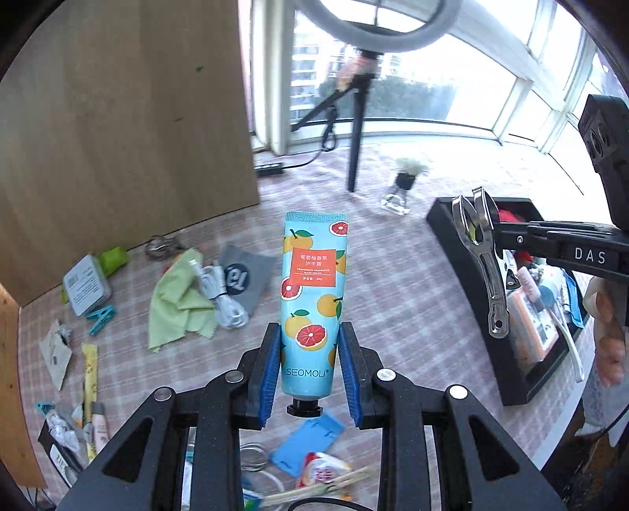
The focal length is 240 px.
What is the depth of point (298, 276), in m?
0.12
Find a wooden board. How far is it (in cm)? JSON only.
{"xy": [130, 118], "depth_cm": 17.1}
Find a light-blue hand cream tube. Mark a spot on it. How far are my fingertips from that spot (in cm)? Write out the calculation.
Where the fingertips would meet: pixel (310, 329), depth ≈ 13.1 cm
Light-blue hand cream tube: pixel (309, 299), depth ≈ 11.5 cm
Ahead = object depth − fingertip depth = 11.5 − 13.1 = -1.6 cm
Right of the fingertips ≈ 0.0 cm
Down from the fingertips ≈ -1.9 cm
Total distance = √(ahead² + right² + down²) = √((-1.6)² + 0.0² + (-1.9)²) = 2.5 cm
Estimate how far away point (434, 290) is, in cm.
29.1
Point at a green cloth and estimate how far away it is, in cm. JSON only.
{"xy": [177, 302], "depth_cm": 24.4}
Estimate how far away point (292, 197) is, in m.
0.35
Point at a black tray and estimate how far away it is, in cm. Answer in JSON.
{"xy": [444, 224], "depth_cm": 31.3}
